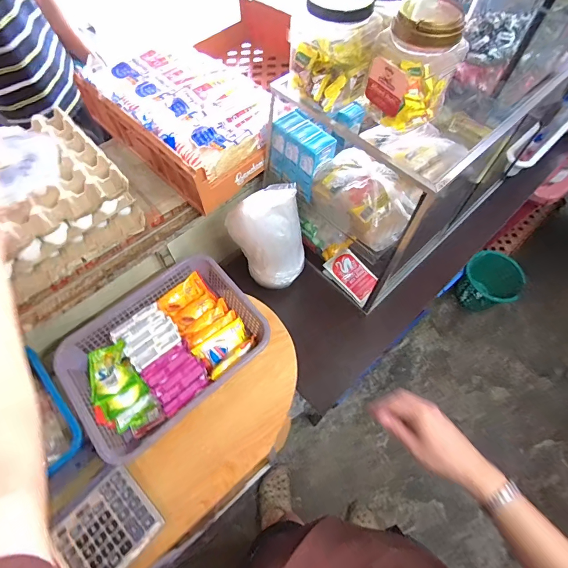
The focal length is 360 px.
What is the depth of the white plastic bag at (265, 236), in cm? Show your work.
Opposite edges: (273, 184), (273, 289)
Physical size ≈ 20.8 cm
Size in the image = 289 - 184 = 105 px
Distance from the camera = focal length · physical size / size in the image = 360 · 20.8 / 105 = 71.3 cm
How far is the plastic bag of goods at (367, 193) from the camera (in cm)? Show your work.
Opposite edges: (320, 170), (406, 227)
Physical size ≈ 18.9 cm
Size in the image = √((406 - 320)² + (227 - 170)²) = 103 px
Distance from the camera = focal length · physical size / size in the image = 360 · 18.9 / 103 = 66.1 cm
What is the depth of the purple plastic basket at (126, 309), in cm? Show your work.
Opposite edges: (77, 417), (237, 287)
Physical size ≈ 40.6 cm
Size in the image = √((237 - 77)² + (417 - 287)²) = 206 px
Distance from the camera = focal length · physical size / size in the image = 360 · 40.6 / 206 = 71.0 cm
